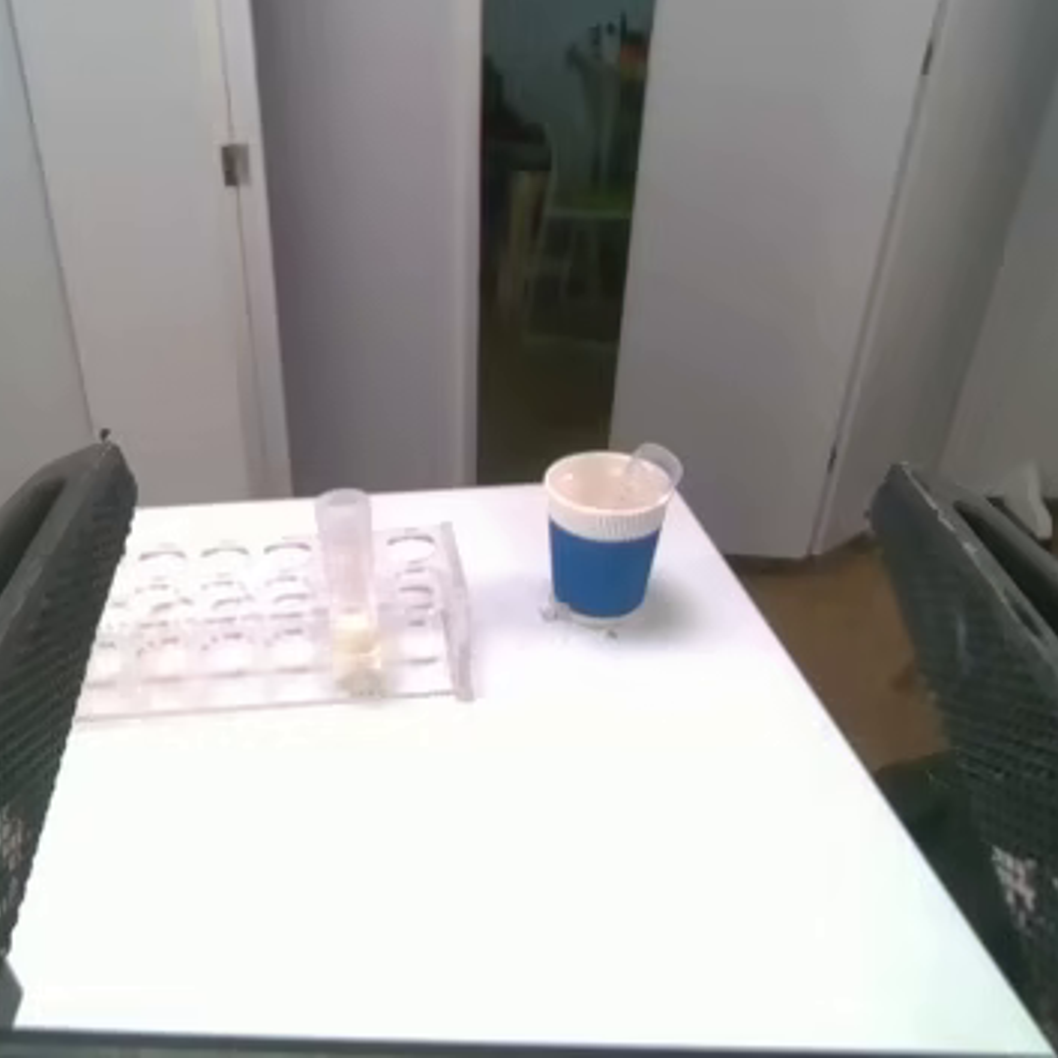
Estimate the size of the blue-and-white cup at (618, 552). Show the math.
Real size ≈ 10.2 cm
Endpoints: (612, 453), (622, 614)
Apparent size = √((622 − 612)² + (614 − 453)²) = 161 px
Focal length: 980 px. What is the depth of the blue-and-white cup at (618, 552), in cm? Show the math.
Depth = focal length × real size ÷ apparent size = 980 × 10.2 ÷ 161 = 62.1 cm
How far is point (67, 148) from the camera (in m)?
1.254
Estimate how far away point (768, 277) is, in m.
1.588
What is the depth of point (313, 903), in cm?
44.8
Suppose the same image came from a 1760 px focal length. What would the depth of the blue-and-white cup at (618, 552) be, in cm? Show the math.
Depth = focal length × real size ÷ apparent size = 1760 × 10.2 ÷ 161 = 111.5 cm
